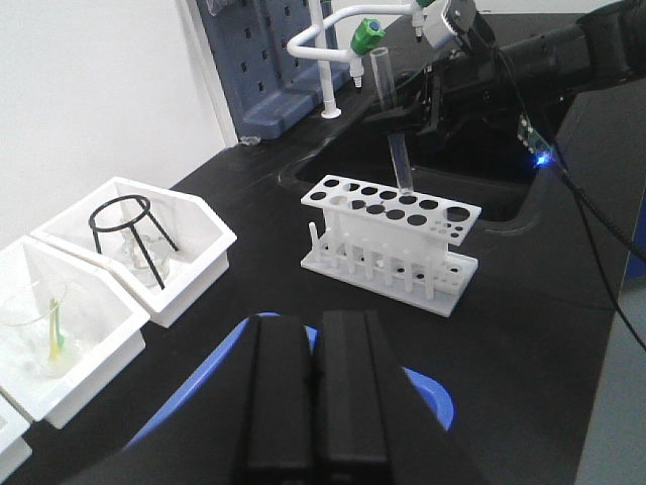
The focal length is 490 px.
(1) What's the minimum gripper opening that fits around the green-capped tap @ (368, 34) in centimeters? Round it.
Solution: ~6 centimeters.
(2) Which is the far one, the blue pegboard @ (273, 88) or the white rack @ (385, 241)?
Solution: The blue pegboard.
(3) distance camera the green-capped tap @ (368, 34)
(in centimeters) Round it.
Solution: ~77 centimeters.
